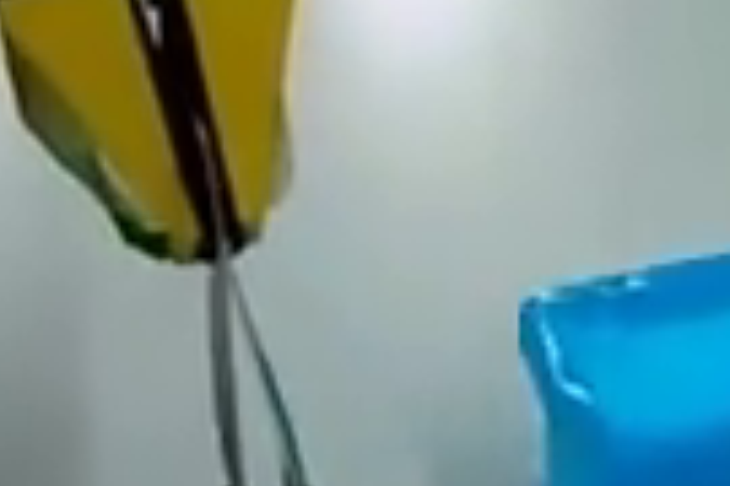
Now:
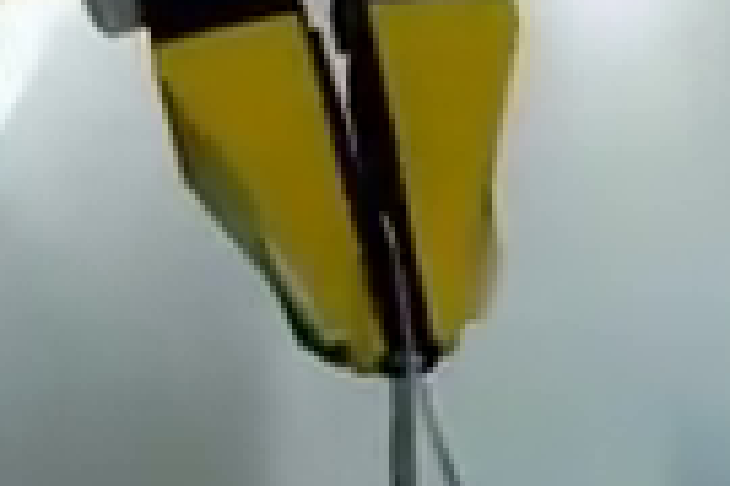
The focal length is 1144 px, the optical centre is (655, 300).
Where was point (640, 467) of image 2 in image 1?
[401, 437]
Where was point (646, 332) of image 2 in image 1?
[408, 317]
